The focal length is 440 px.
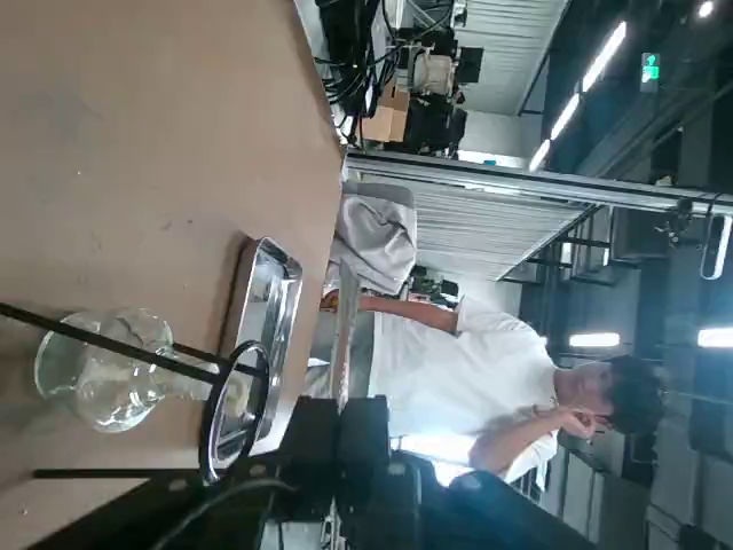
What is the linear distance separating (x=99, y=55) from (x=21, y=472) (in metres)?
0.26

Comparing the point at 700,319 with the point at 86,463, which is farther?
the point at 700,319

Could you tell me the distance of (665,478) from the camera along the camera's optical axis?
386.2 cm

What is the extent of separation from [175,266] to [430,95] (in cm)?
554.2

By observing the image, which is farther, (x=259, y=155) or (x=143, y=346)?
(x=259, y=155)

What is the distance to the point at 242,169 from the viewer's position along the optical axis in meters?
0.48

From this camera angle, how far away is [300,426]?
0.397ft

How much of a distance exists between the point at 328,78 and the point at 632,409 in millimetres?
1087

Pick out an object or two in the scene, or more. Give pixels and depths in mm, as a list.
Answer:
- white shirt (458, 367): 1322 mm

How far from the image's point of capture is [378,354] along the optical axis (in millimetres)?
1317

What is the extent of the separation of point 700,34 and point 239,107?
5.08 metres

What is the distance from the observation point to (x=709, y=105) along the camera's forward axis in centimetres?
383.2

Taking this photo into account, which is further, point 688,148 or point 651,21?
point 651,21

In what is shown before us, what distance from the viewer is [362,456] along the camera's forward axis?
0.352 ft

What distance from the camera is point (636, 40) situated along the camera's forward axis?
469.8 cm

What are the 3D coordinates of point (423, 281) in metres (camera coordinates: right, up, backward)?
(0.912, -0.028, -7.635)

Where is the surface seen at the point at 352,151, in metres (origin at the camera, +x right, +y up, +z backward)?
(-0.039, 0.276, -0.957)

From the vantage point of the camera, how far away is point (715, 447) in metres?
3.39
